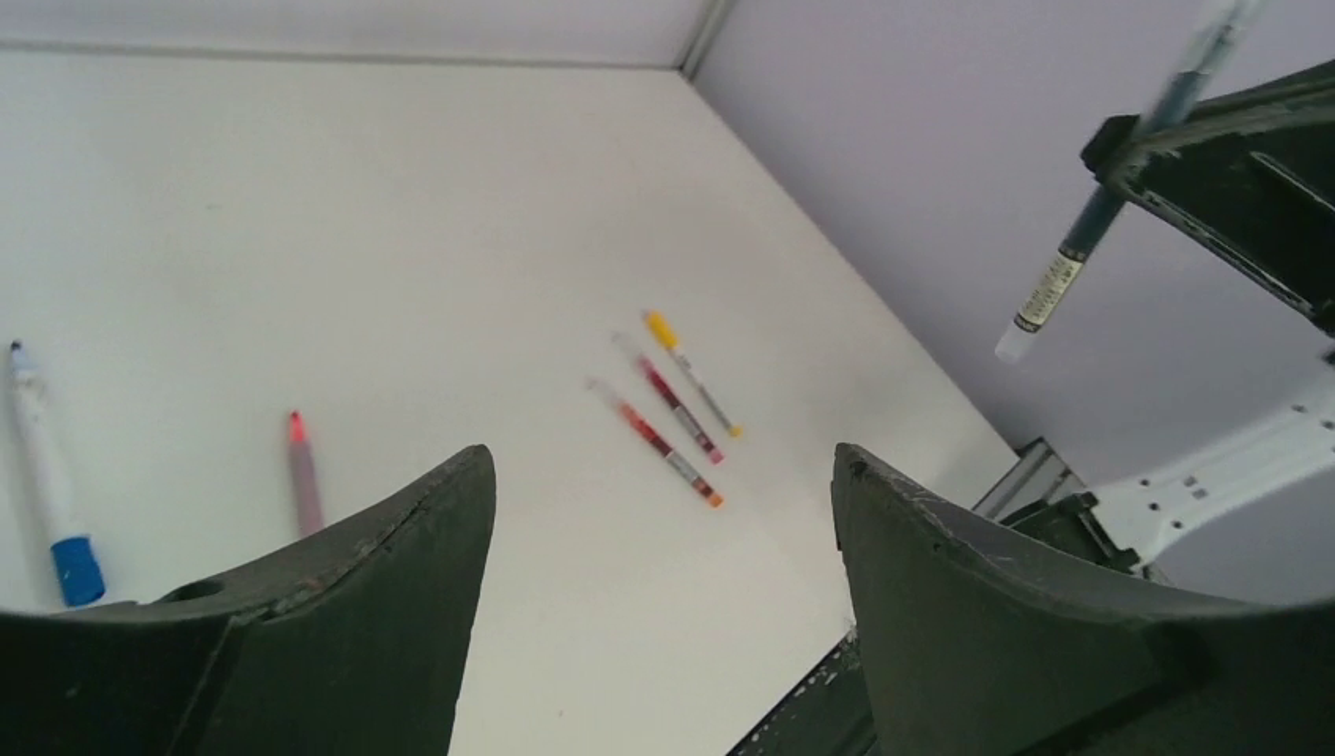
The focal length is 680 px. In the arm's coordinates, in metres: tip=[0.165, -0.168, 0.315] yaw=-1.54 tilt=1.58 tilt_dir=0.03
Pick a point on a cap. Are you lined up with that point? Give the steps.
Cap: pixel (71, 552)
Spot straight below the gripper: (421, 747)
Offset right in the image ≈ -0.190 m
Offset up in the image ≈ 0.070 m
Image right, in the arm's axes = (cos(yaw), sin(yaw)) = (cos(-1.54), sin(-1.54)) = (0.031, -1.000)
Image up, in the arm's axes = (-sin(yaw), cos(yaw)) = (1.000, 0.031)
Move = offset right · image right + offset up · image up = -0.190 · (0.031, -1.000) + 0.070 · (1.000, 0.031) = (0.064, 0.192) m
New position = tip + move = (0.165, -0.168) + (0.064, 0.192) = (0.229, 0.024) m
Length of the move = √(0.064² + 0.192²) = 0.202 m
Lined up (within 0.02 m)? 0.202 ≥ 0.02, so no
